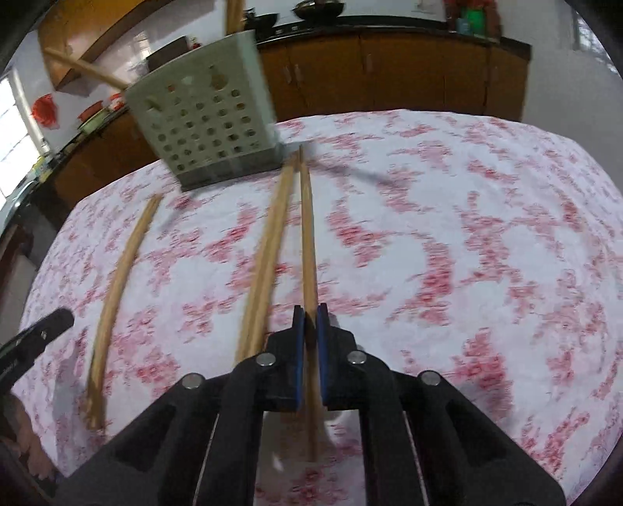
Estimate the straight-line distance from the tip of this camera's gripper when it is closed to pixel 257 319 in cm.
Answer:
3.2

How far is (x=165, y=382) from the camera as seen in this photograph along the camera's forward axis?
0.390ft

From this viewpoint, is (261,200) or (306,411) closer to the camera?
(306,411)

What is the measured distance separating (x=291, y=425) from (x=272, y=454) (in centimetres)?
2.1

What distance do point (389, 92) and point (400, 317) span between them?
1391 millimetres

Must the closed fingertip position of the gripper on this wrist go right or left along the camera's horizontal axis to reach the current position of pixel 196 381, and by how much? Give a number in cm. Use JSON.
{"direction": "left", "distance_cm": 3.9}

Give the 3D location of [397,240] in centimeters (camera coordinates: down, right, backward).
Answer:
(-0.9, 5.9, -15.4)

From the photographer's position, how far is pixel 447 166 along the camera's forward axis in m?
0.197

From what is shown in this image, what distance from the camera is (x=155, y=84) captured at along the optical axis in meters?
0.138

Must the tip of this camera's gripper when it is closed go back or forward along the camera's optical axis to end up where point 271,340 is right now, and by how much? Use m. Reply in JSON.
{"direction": "back", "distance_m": 0.037}

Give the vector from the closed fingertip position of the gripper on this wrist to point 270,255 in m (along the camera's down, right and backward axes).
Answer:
(-0.035, -0.028, -0.033)

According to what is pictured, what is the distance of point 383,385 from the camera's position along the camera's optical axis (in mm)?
65

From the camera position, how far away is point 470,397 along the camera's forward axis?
0.281 ft

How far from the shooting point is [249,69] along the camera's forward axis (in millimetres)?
149

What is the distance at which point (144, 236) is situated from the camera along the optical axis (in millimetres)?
215

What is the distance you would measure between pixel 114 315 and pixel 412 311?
0.781 feet

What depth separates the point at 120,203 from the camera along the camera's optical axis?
0.942ft

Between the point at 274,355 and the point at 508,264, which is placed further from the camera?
the point at 508,264

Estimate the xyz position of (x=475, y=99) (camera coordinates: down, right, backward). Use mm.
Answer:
(-958, 1022, -976)

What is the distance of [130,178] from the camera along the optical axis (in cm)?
33.7

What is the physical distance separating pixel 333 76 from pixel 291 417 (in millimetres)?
1389

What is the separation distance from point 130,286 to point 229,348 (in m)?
0.131

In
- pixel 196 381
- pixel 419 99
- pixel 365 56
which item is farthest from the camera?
pixel 419 99

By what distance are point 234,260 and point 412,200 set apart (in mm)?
145

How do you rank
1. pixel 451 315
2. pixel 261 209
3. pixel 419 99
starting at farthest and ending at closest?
pixel 419 99 > pixel 261 209 > pixel 451 315

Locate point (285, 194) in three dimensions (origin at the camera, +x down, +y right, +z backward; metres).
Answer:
(-0.051, -0.021, -0.199)

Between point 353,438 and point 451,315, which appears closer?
point 353,438
